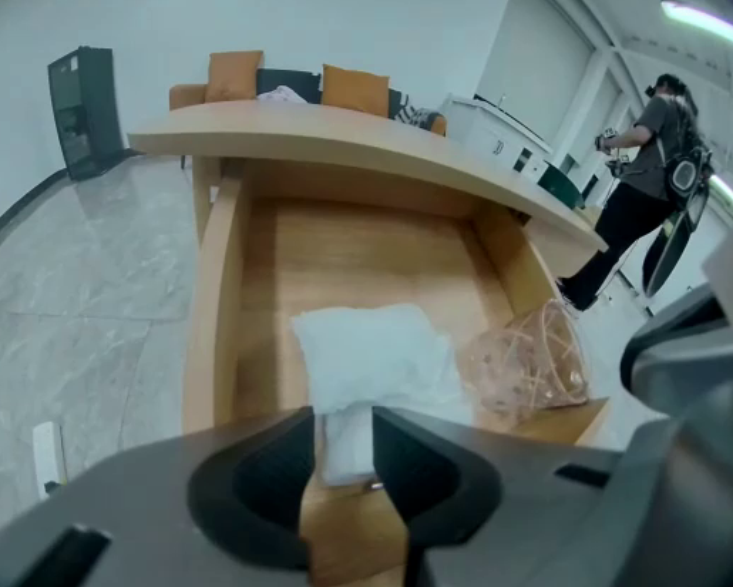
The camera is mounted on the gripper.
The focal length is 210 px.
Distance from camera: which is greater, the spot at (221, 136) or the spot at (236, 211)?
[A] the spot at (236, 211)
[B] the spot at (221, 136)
A

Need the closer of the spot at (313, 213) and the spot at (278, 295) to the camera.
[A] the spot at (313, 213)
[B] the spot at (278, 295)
B

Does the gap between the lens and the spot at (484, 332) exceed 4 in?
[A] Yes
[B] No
A

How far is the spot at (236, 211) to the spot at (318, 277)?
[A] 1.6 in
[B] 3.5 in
B

